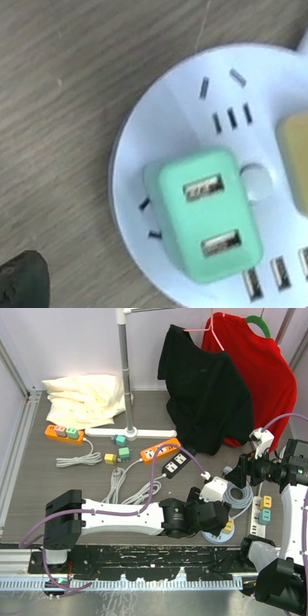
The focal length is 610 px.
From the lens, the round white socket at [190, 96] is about twenty-three centimetres away.
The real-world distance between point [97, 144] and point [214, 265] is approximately nine centimetres.
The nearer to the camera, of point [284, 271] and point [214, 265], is point [214, 265].
